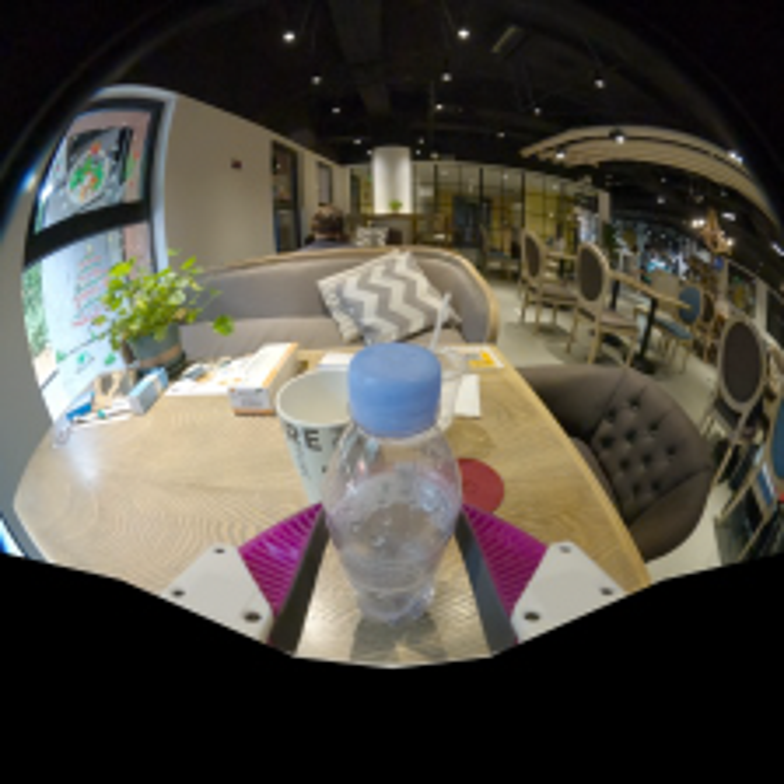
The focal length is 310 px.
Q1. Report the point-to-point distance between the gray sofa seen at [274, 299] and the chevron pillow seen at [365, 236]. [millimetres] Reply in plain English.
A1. Between the gray sofa seen at [274, 299] and the chevron pillow seen at [365, 236], the distance is 2464 millimetres.

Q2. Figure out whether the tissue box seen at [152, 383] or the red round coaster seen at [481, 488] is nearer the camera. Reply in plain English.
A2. For the red round coaster seen at [481, 488] versus the tissue box seen at [152, 383], closer to the camera is the red round coaster.

